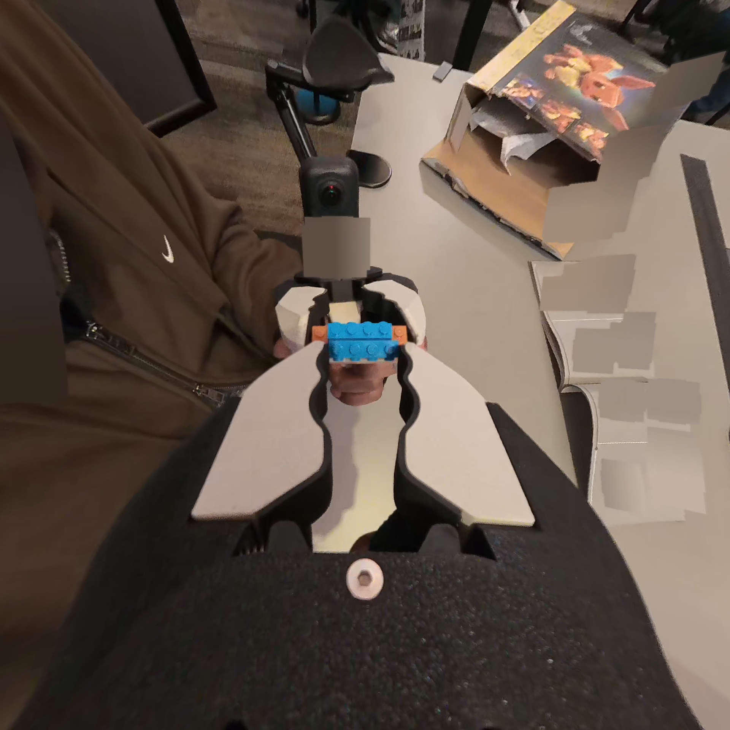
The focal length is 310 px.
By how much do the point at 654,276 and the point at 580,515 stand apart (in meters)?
0.575

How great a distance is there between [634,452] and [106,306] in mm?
537

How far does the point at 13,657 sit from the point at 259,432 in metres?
0.255

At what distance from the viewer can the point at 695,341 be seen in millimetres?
433

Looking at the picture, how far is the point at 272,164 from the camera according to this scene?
1431mm

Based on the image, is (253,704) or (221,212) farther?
(221,212)

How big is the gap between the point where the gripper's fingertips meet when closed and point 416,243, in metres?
0.336

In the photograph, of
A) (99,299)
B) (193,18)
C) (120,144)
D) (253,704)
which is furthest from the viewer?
(193,18)

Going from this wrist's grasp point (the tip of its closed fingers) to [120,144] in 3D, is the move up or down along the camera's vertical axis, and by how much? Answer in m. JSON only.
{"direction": "up", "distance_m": 0.187}

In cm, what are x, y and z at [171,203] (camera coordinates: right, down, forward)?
(-20.1, -16.7, 31.8)

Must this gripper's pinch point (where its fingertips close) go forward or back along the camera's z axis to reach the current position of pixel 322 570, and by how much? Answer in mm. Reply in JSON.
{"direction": "back", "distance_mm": 94}

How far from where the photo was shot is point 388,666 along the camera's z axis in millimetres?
41

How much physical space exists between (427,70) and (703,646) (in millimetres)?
871

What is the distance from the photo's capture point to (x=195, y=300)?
32.1 centimetres

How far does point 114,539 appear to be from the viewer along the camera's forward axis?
0.058 meters

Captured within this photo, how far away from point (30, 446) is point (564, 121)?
0.652 metres

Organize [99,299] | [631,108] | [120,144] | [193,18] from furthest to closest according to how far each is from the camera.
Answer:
[193,18]
[631,108]
[120,144]
[99,299]

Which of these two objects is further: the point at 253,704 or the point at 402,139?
the point at 402,139

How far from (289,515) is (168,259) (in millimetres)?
312

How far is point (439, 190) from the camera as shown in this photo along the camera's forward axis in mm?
460

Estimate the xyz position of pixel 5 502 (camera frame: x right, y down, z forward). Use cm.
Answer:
(-21.4, 8.2, 18.2)

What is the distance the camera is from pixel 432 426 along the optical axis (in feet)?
0.280

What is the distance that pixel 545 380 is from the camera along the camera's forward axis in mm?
394

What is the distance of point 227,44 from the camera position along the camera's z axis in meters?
1.610

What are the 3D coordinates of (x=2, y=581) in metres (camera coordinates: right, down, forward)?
(-0.210, 0.126, 0.178)

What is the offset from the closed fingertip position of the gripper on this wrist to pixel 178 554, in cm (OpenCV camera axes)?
(-3.4, 4.3, -8.9)

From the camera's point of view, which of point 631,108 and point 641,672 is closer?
point 641,672
